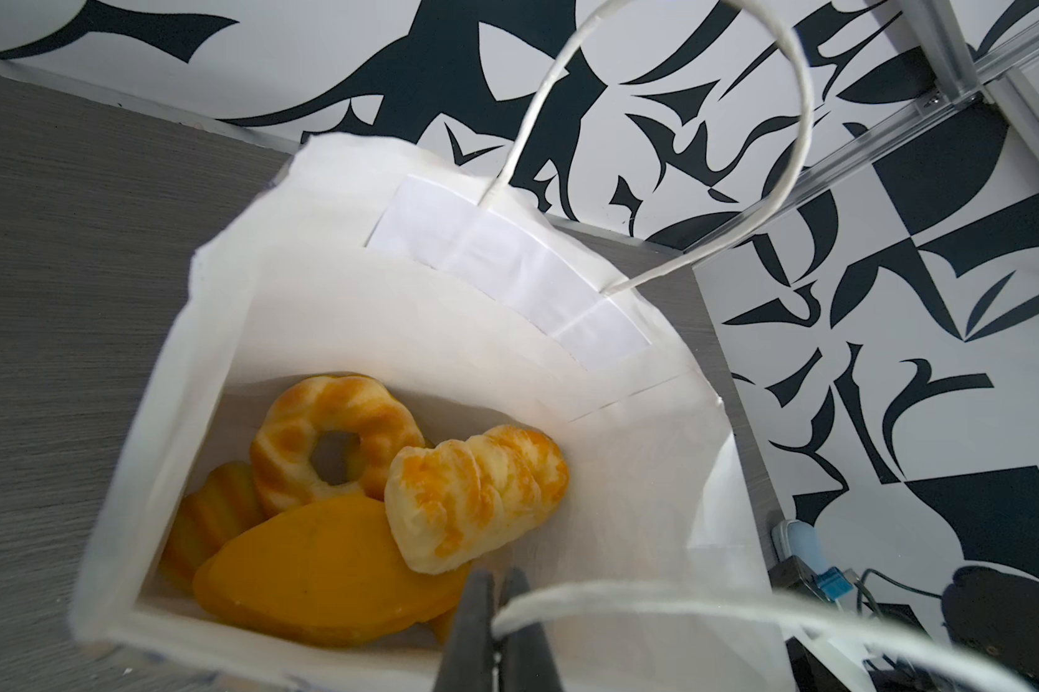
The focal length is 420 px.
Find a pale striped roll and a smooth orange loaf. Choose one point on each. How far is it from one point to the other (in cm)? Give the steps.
Pale striped roll: pixel (473, 498), depth ≈ 21.0 cm
Smooth orange loaf: pixel (318, 577), depth ≈ 19.5 cm
Offset in the image plane ≈ 7.8 cm
Depth offset = 21.0 − 19.5 = 1.5 cm
Total distance = √(offset in the image plane² + depth offset²) = √(7.8² + 1.5²) = 7.9 cm
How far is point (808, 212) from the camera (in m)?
0.712
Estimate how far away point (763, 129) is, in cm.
58.2
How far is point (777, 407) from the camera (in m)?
0.761
